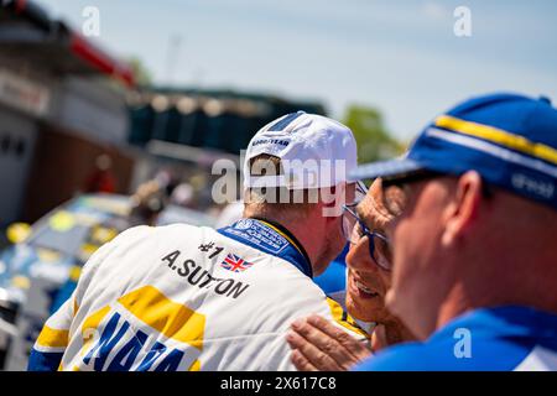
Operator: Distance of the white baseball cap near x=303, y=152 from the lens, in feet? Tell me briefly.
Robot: About 4.9ft from the camera.
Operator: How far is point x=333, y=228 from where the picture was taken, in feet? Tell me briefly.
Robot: I'd say 5.0ft.
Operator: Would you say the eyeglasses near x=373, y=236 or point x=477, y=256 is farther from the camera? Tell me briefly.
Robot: The eyeglasses near x=373, y=236 is further away.
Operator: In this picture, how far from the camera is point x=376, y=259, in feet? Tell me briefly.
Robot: 4.6ft, roughly.
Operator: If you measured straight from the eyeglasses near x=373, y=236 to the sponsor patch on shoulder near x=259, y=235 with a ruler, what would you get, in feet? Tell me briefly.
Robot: Somewhere around 0.6ft.
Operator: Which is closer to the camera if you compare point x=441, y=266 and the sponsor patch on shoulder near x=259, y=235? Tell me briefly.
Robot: Point x=441, y=266 is in front.
